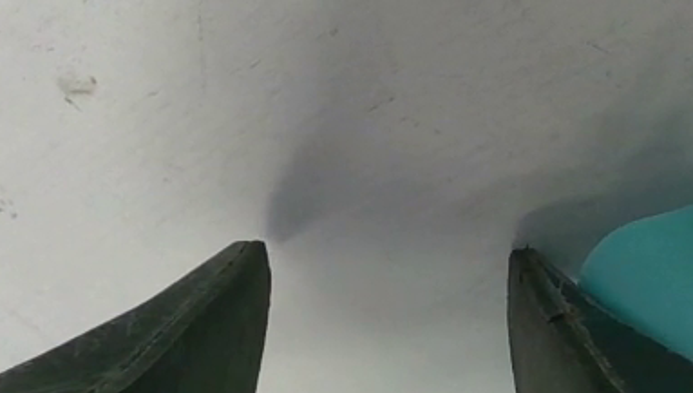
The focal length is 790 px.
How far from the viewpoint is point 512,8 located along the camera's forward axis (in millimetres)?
119

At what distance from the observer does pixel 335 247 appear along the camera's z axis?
0.159 metres

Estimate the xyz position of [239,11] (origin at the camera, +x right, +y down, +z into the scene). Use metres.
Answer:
(-0.017, -0.031, 0.132)

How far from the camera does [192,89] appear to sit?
0.144 metres

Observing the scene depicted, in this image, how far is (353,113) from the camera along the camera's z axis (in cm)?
13.8

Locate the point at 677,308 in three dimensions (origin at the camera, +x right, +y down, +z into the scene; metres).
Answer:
(0.047, 0.016, 0.108)

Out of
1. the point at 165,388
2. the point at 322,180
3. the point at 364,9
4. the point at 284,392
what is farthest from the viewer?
the point at 284,392

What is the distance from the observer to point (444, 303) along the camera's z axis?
161 millimetres

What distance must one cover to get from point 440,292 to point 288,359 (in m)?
0.045

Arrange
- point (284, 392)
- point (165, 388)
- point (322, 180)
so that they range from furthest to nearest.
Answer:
1. point (284, 392)
2. point (322, 180)
3. point (165, 388)

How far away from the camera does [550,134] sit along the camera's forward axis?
0.429ft

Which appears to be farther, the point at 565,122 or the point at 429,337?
the point at 429,337

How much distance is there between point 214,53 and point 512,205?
0.060 metres

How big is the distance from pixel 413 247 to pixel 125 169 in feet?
0.195

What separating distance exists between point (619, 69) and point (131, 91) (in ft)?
0.286

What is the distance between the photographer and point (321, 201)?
6.01 inches

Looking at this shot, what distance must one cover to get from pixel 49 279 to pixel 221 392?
88mm

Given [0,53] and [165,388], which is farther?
[0,53]

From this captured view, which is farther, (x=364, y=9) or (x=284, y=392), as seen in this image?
(x=284, y=392)

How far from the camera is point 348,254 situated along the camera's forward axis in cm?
16.0

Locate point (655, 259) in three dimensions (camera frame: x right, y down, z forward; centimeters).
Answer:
(4.7, 1.0, 11.6)

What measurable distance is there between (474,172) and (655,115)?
0.033 m

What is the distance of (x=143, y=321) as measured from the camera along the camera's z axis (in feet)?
0.343
